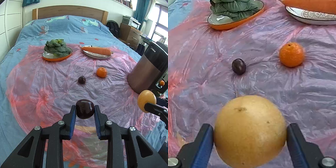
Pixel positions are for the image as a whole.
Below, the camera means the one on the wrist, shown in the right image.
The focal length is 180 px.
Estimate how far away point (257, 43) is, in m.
0.370
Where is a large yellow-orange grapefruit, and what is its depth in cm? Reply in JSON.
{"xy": [250, 132], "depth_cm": 10.2}
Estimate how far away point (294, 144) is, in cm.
9.3
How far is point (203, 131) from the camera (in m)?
0.107
